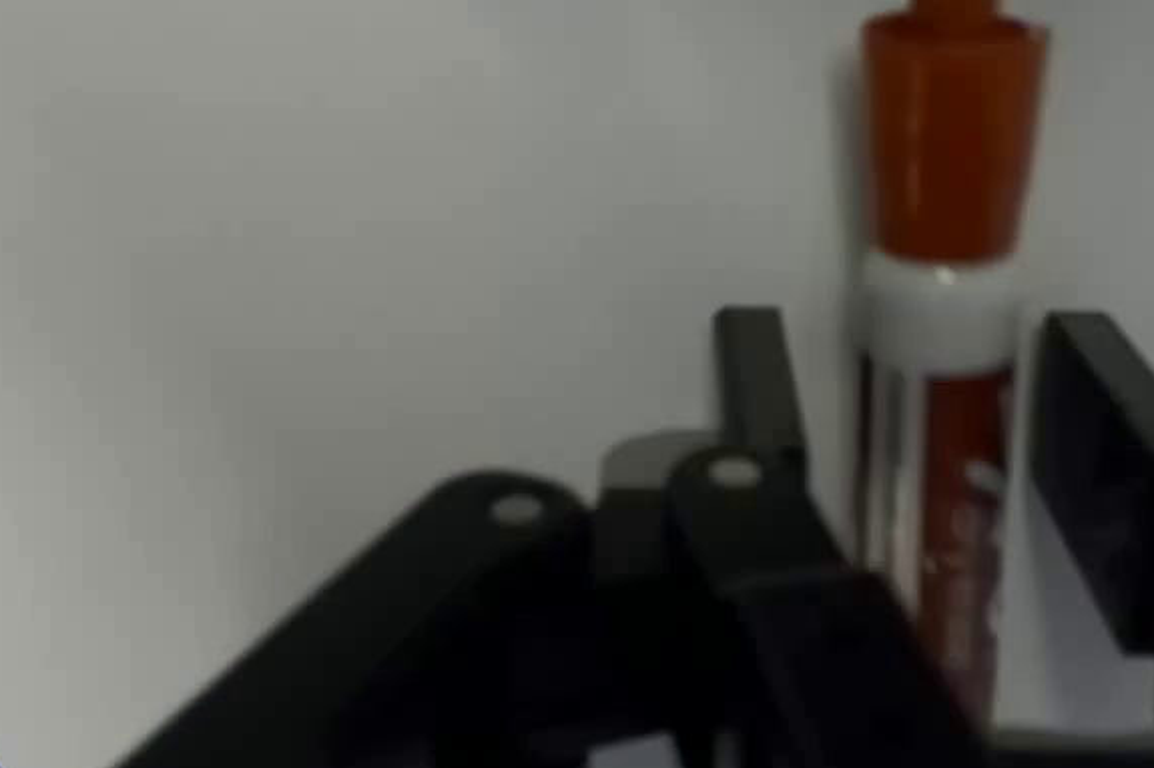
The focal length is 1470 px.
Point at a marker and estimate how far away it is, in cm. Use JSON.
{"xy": [954, 59], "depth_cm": 15.0}
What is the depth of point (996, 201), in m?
0.156
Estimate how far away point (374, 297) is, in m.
0.183
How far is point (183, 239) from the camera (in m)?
0.185
